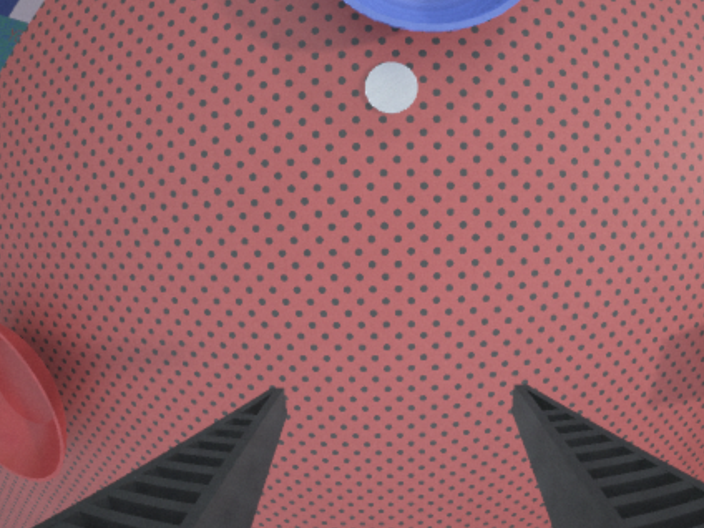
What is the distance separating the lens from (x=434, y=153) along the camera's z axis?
0.206 metres

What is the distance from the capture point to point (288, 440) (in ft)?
0.831

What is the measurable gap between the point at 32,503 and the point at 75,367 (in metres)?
0.196

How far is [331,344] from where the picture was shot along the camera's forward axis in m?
0.235

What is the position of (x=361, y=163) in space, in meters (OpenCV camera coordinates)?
(0.004, -0.048, 0.210)

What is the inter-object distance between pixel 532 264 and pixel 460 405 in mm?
88

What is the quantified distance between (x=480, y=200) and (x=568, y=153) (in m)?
0.052

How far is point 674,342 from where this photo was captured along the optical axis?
0.222 m

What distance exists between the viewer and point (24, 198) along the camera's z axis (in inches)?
9.00

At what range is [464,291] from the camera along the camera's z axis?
0.730 feet

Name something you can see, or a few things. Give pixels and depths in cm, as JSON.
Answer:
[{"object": "coin", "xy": [391, 87], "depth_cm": 19.8}]

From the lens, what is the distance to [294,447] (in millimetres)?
254

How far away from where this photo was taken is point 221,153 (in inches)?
8.41

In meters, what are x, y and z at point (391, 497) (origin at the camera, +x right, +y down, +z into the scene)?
(0.022, 0.148, 0.260)
